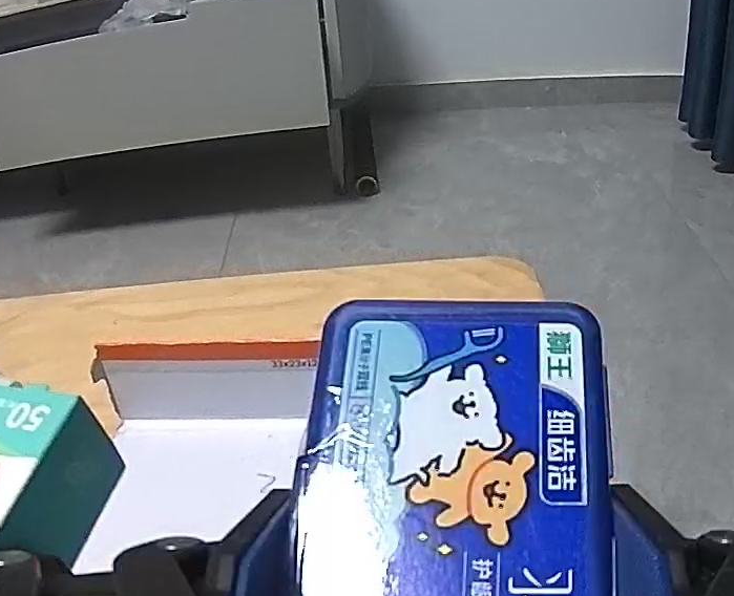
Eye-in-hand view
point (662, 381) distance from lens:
936 mm.
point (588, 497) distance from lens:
121 mm.
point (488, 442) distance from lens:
129 mm.
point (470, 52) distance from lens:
1642 mm.
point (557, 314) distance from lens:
143 mm.
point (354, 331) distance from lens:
147 mm.
